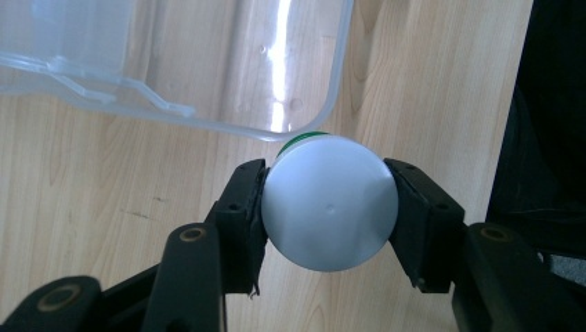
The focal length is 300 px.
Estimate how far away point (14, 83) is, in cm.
29.9
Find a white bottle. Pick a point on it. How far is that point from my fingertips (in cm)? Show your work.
Where the fingertips would meet: at (318, 186), depth: about 11.4 cm
White bottle: at (331, 202), depth: about 8.6 cm
Ahead = object depth - fingertip depth = 8.6 - 11.4 = -2.8 cm
Right of the fingertips: about 0.1 cm
Down from the fingertips: about 0.3 cm
Distance = sqrt(ahead^2 + right^2 + down^2) = sqrt((-2.8)^2 + 0.1^2 + 0.3^2) = 2.8 cm
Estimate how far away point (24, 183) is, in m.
0.31
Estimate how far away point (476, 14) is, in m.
0.25
